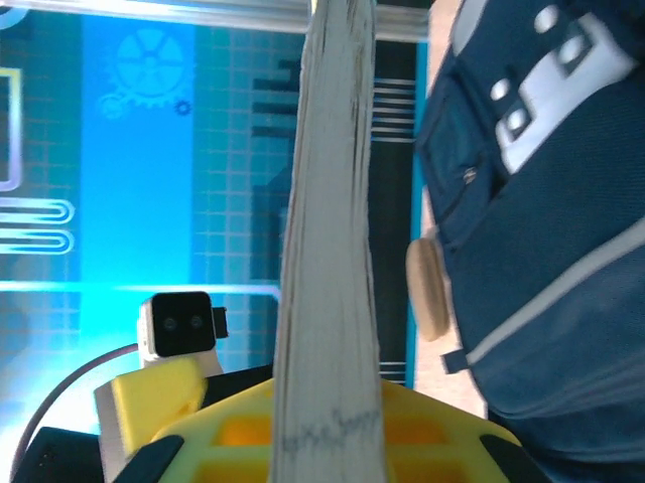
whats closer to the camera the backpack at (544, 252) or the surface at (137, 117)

the backpack at (544, 252)

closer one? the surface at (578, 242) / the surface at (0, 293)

the surface at (578, 242)

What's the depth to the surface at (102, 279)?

approx. 700 mm

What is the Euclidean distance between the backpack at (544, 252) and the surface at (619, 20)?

approx. 138 mm

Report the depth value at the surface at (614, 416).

approx. 205 mm

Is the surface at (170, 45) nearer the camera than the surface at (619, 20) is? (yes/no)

no

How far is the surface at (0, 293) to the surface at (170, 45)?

approx. 528 mm

